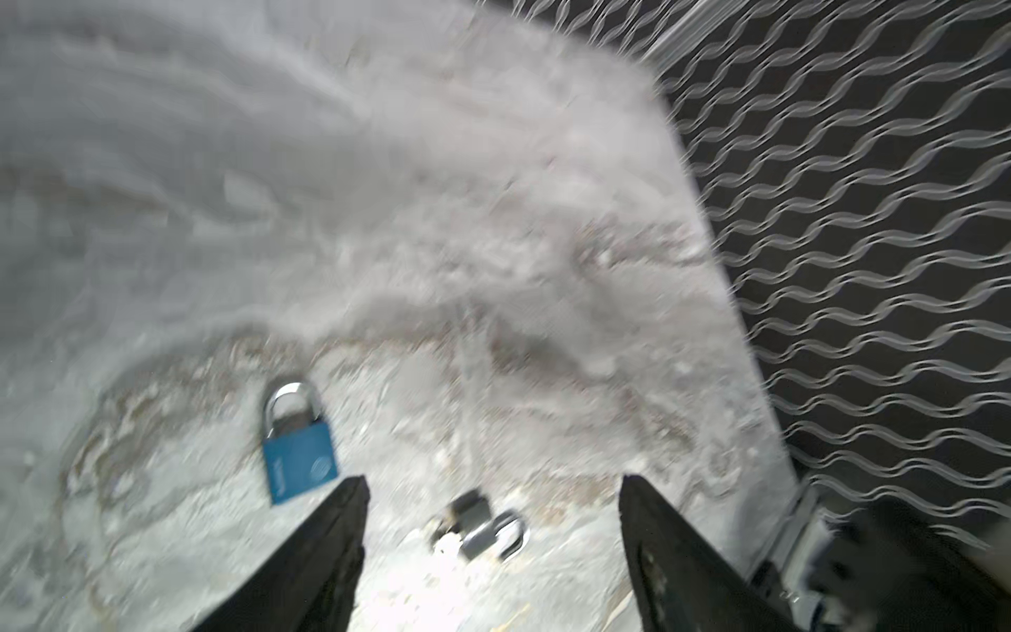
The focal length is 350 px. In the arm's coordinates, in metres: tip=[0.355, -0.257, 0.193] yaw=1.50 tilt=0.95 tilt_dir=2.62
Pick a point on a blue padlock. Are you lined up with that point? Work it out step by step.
Blue padlock: pixel (300, 459)
Spot straight below the gripper: (353, 463)
Gap right in the image ≈ -0.033 m
Gap up in the image ≈ 0.005 m
Image right, in the arm's axes = (cos(yaw), sin(yaw)) = (cos(1.50), sin(1.50)) = (0.071, 0.997)
Image up, in the arm's axes = (-sin(yaw), cos(yaw)) = (-0.997, 0.071)
Move = gap right × image right + gap up × image up = -0.033 × (0.071, 0.997) + 0.005 × (-0.997, 0.071) = (-0.007, -0.033) m
New position = tip + move = (0.355, -0.257) + (-0.007, -0.033) = (0.348, -0.290) m
Length of the move = √((-0.007)² + (-0.033)²) = 0.034 m
Lined up (within 0.02 m)? 0.034 ≥ 0.02, so no
